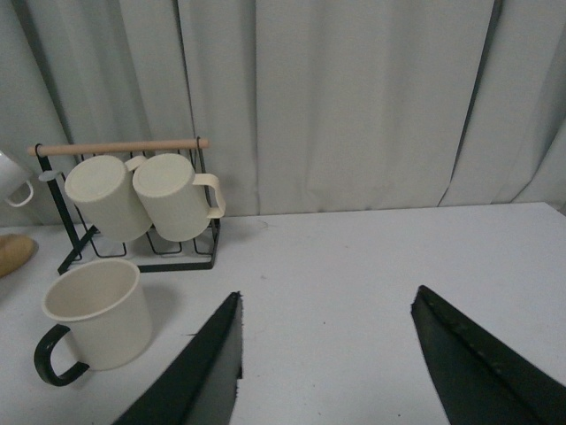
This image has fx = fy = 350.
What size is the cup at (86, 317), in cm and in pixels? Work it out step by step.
Actual size: about 11.1 cm
Edges: (70, 271), (105, 369)
Apparent size = sqrt((105 - 70)^2 + (369 - 271)^2) = 104 px
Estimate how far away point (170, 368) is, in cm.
7.0
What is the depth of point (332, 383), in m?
0.36
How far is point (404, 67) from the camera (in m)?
0.49
